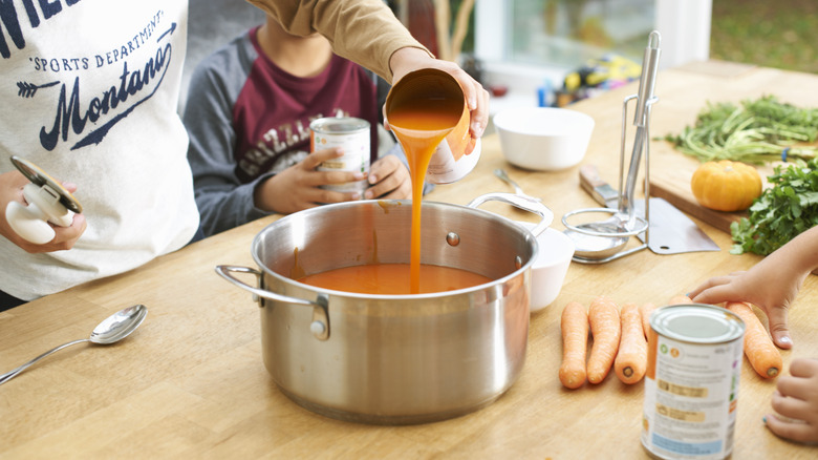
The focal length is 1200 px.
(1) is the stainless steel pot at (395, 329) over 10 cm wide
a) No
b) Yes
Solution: b)
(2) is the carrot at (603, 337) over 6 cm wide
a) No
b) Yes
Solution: a)
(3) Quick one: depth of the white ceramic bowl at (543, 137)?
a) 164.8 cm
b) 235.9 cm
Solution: a)
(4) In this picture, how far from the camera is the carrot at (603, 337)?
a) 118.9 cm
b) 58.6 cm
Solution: a)
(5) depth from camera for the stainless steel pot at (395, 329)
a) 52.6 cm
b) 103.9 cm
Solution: b)
